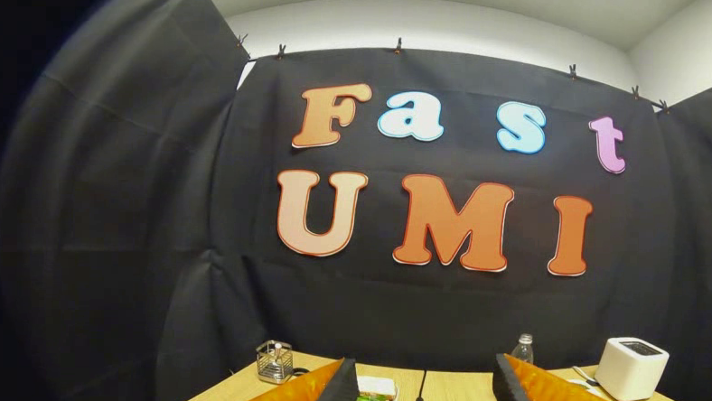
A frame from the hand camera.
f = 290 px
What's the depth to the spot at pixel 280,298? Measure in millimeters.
977 mm.
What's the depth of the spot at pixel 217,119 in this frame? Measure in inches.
About 40.7 in from the camera.
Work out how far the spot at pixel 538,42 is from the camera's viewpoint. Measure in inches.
43.0 in from the camera.
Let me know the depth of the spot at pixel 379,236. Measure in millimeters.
The camera is 931 mm from the spot at pixel 379,236.
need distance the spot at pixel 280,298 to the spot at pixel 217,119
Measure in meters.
My estimate is 0.818 m.
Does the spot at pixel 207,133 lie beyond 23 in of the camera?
yep
